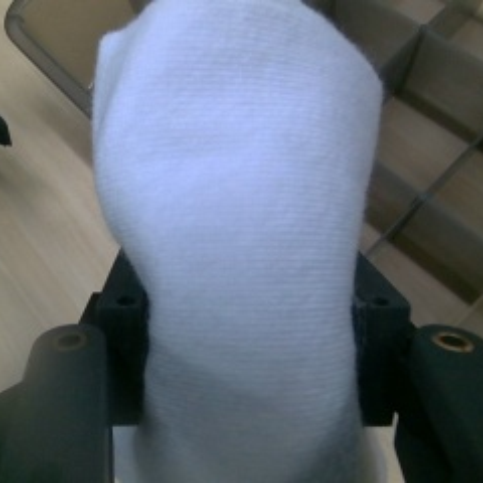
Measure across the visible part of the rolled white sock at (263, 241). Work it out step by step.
True size: about 4.3 cm
Endpoints: (119, 241), (357, 241)
Size in the image = 357 - 119 = 238 px
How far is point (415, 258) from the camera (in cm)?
24.0
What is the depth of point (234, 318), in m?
0.073
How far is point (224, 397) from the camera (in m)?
0.075
